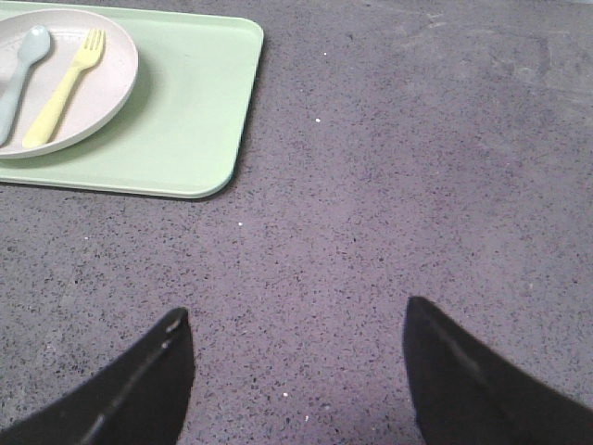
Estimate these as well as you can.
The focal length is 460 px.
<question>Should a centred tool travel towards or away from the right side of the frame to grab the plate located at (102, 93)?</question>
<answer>away from</answer>
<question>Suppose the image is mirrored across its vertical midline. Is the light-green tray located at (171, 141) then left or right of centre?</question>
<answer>right</answer>
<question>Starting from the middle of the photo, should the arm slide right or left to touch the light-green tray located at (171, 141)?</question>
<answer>left</answer>
